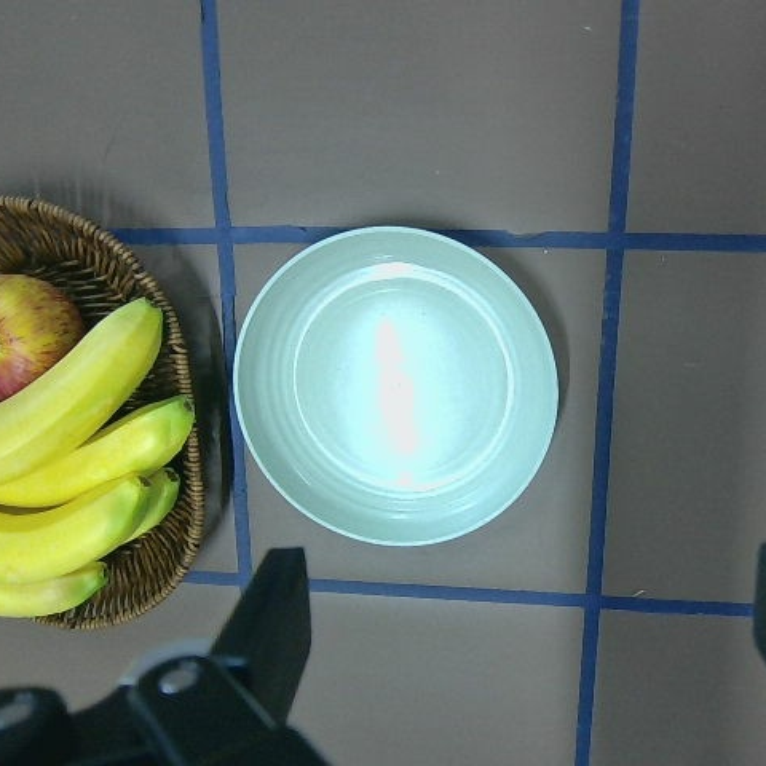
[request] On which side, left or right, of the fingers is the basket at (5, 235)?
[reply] left
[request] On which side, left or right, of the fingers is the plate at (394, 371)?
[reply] left
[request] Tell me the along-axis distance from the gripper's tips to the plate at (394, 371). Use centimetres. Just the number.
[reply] 30.6
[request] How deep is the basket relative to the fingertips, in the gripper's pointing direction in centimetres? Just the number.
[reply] 30.4
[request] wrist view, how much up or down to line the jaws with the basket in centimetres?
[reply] 6.5 up
